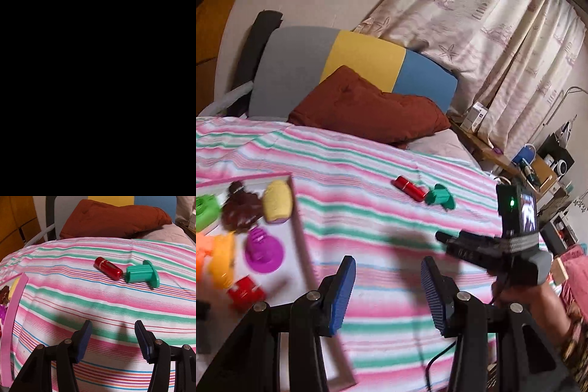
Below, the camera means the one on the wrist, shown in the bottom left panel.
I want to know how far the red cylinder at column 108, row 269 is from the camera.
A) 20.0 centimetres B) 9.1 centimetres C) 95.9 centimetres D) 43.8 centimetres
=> A) 20.0 centimetres
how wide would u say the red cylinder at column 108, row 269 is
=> 2.6 centimetres
